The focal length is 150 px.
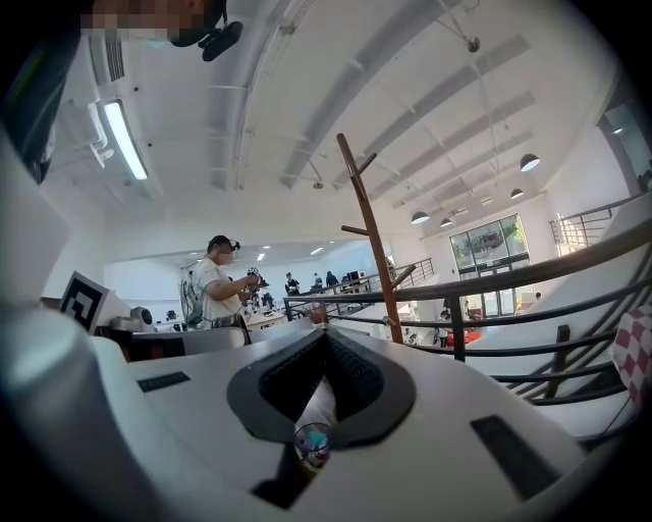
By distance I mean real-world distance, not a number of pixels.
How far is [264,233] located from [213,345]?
3.56m

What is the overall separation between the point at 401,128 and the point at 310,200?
9.077 feet

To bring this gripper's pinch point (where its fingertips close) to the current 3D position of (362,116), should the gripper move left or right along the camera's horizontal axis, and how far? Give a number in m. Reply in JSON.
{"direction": "right", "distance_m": 0.649}

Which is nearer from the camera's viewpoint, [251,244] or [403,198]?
[251,244]

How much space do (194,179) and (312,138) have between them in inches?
95.77

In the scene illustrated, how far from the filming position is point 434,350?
0.78 meters

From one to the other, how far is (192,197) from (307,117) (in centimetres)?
273.0

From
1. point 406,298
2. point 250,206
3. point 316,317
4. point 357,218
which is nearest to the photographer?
point 406,298

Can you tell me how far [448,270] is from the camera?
19.819ft

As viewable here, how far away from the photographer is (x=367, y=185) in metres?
4.52

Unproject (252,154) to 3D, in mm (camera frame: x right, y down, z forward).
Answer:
(-1387, -1930, 2366)

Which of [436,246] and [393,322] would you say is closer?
[393,322]

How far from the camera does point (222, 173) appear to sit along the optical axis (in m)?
2.42

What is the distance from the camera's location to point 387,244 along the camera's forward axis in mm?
5541

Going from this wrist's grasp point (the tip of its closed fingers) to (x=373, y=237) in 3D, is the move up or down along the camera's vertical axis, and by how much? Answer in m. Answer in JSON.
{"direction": "up", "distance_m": 0.116}

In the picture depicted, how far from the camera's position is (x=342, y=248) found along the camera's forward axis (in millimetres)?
5465

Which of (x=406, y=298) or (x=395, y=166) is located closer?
(x=406, y=298)

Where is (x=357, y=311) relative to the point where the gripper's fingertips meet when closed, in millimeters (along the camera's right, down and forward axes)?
(876, 1477, 4172)

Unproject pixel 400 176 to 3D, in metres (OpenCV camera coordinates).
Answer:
(2.253, -2.500, 4.118)

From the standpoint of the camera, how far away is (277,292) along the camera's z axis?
16.601 ft

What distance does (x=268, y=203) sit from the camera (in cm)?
341.1

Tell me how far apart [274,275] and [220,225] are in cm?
265.8

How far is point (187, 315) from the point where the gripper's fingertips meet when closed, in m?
1.50

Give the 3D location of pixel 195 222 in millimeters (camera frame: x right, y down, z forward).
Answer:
(-2711, -739, 2552)

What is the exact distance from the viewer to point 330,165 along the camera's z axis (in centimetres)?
334.6

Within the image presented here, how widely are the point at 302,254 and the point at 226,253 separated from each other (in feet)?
12.79

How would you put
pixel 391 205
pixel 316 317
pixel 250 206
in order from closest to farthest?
pixel 316 317, pixel 250 206, pixel 391 205
